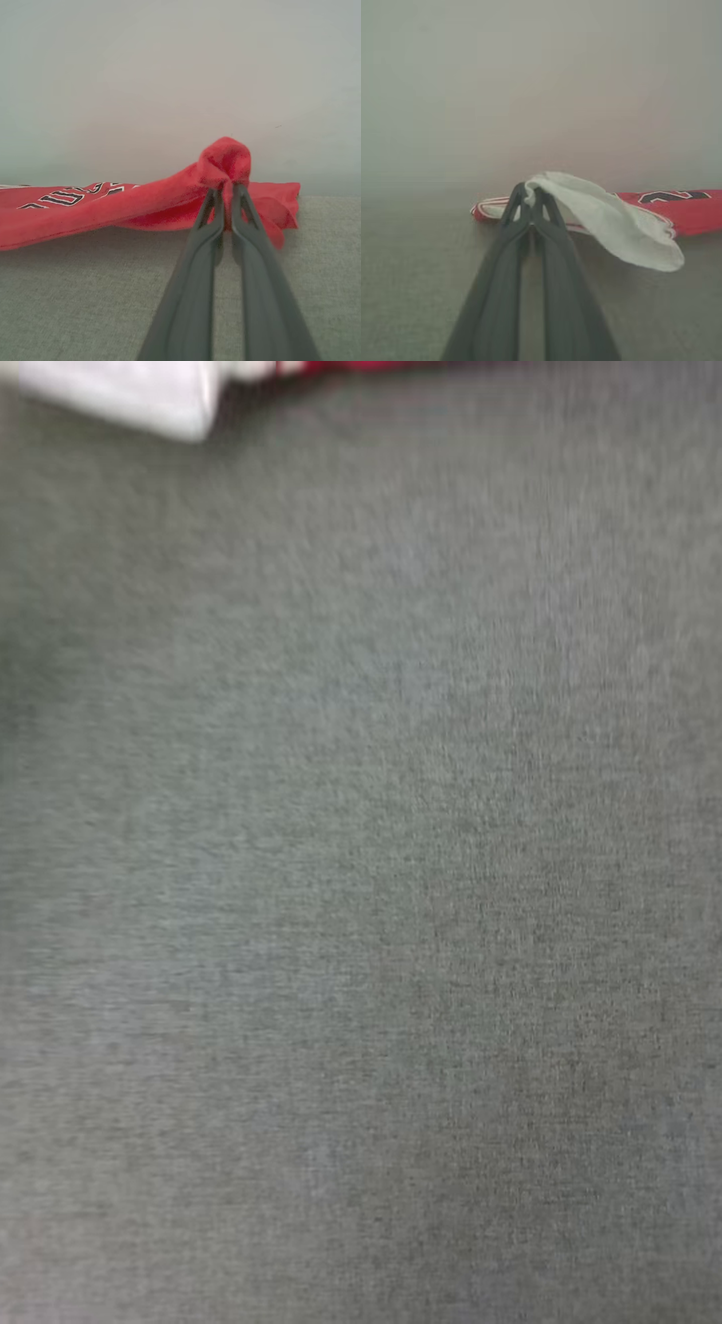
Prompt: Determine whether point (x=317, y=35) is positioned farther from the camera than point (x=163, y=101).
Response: no

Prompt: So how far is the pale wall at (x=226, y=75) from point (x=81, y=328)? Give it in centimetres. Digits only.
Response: 30.3

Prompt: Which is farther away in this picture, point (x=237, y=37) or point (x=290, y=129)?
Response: point (x=290, y=129)

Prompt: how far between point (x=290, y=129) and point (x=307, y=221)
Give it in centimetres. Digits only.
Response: 18.8

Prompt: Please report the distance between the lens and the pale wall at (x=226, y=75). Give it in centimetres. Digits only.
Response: 31.7

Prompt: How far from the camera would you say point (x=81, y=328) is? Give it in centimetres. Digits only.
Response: 16.9

